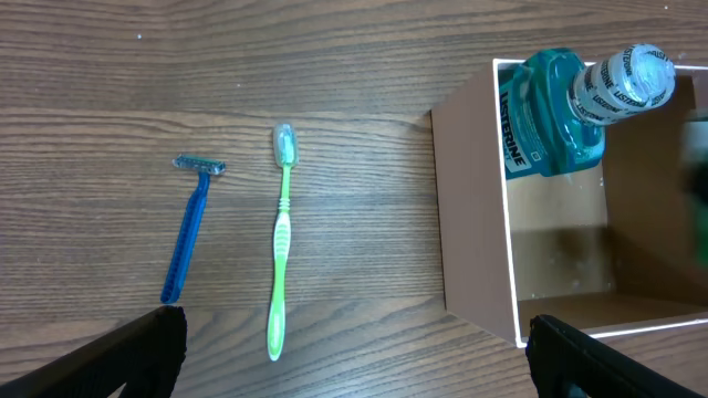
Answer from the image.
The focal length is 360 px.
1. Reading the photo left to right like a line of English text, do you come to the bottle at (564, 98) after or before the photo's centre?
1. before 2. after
2
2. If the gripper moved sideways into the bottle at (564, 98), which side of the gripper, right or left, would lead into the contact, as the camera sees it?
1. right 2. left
1
